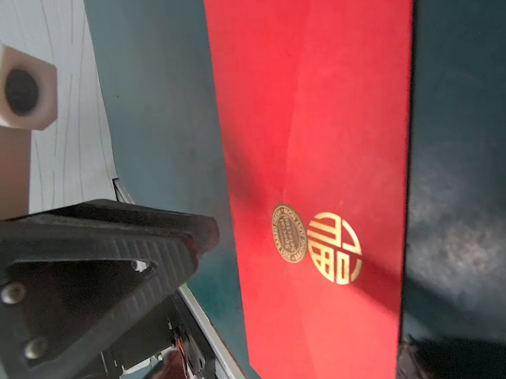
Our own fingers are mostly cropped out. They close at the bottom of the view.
Along the line the hand is pointing, how far ahead of the fingertips does the round gold seal lie? About 50mm
What is the two-direction offset between the gripper axis and the round gold seal? 0mm right / 21mm up
how far do my fingers have to go to hit the gold emblem seen at column 334, row 253, each way 18mm right / 22mm up / 29mm forward
To line the hand up with the red envelope, how far left or right, and how far up or down? 7mm right / 97mm up
if the hand moves 100mm straight ahead, does it still fall short of the red envelope No
